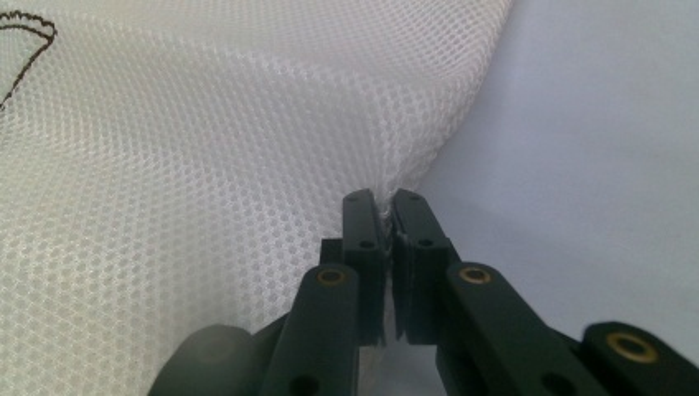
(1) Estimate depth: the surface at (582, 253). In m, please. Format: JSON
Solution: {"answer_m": 0.132}
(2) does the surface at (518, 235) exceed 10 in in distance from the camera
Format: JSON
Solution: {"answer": false}
